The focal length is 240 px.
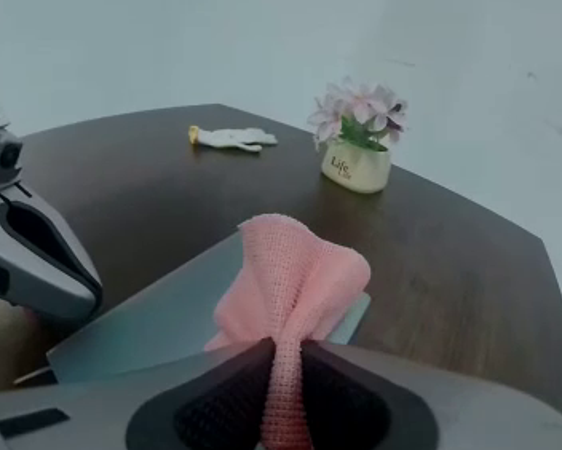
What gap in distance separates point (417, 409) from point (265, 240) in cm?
9.7

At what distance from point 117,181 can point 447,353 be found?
493 millimetres

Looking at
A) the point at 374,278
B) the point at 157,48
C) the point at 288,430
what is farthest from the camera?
the point at 157,48

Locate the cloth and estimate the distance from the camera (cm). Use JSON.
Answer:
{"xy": [289, 276], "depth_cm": 11.9}

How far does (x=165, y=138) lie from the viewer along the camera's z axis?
54.9 cm

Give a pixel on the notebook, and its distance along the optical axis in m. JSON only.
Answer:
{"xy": [154, 324], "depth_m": 0.166}

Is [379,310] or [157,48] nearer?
[379,310]

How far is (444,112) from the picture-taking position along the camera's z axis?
493mm

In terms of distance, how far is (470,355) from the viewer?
18.0 centimetres

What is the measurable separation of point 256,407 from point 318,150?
1.950 ft

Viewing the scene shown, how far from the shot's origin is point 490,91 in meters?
0.404

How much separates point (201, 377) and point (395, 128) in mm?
389

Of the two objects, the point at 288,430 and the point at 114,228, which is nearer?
the point at 288,430

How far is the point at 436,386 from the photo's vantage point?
55 mm

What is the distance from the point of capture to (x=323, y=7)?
1.881 ft

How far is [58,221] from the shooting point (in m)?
0.161

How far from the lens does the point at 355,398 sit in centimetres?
6.5

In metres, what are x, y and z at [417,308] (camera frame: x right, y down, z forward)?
(0.140, 0.087, 0.224)

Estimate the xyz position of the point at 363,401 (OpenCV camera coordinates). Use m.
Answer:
(0.024, 0.052, 0.061)
